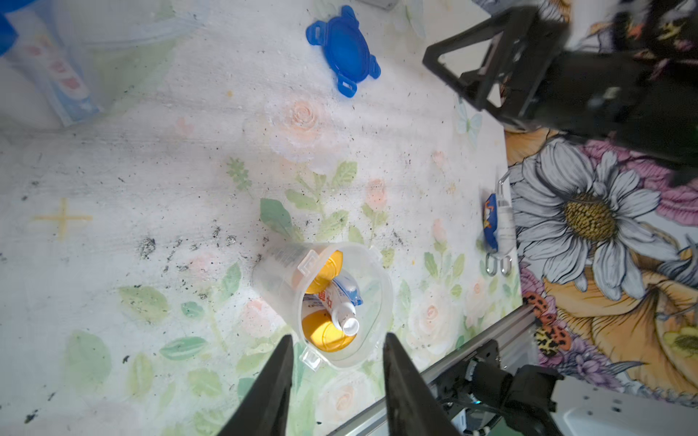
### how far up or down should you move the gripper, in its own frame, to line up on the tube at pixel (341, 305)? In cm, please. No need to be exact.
4 down

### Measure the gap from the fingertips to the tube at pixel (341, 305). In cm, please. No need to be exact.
7

